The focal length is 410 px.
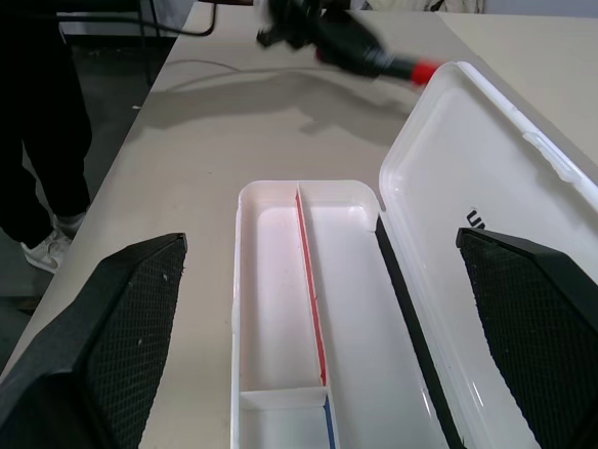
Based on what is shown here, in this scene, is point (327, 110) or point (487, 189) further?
point (327, 110)

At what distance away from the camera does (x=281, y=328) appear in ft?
0.701

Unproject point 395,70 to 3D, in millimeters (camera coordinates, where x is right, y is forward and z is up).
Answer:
(73, 302, 116)

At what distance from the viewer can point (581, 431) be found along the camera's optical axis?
0.205 feet

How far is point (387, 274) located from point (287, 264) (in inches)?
2.47

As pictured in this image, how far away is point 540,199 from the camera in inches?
6.02

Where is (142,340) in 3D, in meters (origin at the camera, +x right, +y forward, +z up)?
(-0.028, 0.073, -0.021)

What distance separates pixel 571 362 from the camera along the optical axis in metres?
0.064

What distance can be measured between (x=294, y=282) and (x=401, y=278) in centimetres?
6.1

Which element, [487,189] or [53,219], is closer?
[487,189]

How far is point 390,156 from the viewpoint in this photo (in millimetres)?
255

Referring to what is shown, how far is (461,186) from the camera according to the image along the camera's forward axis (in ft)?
0.651

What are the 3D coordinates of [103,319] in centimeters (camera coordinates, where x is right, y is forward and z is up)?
(-3.0, 6.1, -1.4)

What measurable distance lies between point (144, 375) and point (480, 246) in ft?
0.253

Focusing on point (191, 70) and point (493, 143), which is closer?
point (493, 143)

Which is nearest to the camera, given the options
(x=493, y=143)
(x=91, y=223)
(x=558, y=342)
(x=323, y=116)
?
(x=558, y=342)

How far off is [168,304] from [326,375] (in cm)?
11.4

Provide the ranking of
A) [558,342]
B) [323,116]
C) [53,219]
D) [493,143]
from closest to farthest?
[558,342] → [493,143] → [323,116] → [53,219]

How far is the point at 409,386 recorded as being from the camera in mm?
200

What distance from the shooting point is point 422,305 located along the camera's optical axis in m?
0.206

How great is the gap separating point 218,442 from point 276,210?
0.144m

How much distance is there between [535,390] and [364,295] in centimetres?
16.7

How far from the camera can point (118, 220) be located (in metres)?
0.259
